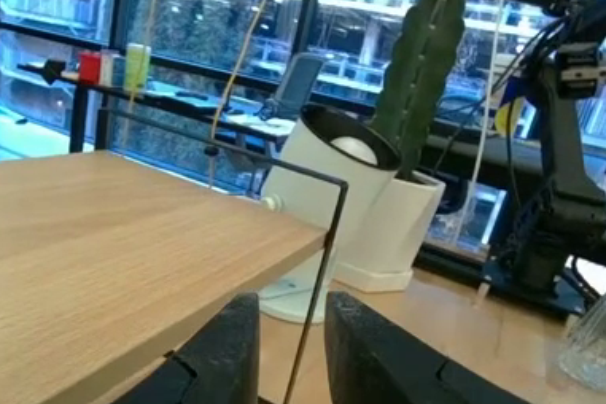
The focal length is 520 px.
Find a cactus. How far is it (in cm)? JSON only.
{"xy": [427, 43], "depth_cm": 55.3}
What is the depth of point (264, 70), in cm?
362.2
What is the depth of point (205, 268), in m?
0.241
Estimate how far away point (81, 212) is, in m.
0.275
